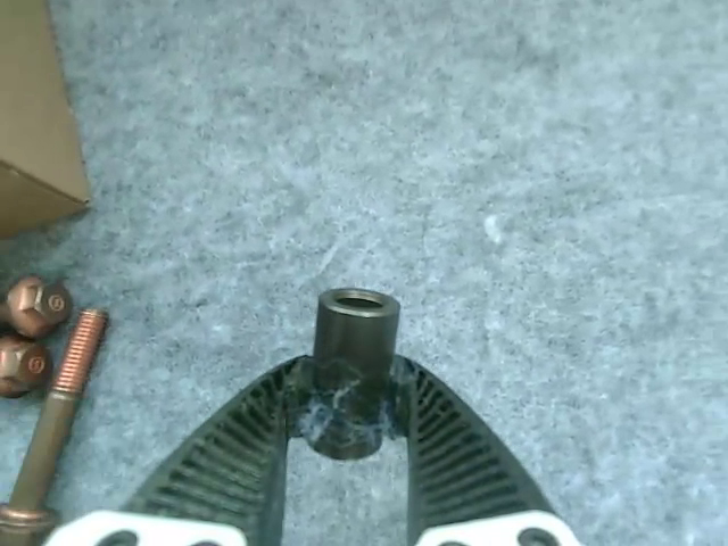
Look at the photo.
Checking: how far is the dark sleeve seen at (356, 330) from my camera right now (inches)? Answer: 4 inches
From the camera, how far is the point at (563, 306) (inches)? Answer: 6 inches
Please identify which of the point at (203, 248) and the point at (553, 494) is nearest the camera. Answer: the point at (553, 494)
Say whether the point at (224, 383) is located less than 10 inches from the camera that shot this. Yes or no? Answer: yes
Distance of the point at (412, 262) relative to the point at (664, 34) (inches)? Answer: 4 inches
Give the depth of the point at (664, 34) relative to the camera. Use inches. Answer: 7 inches
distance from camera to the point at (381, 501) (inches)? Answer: 6 inches
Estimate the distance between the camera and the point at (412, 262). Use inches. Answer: 7 inches
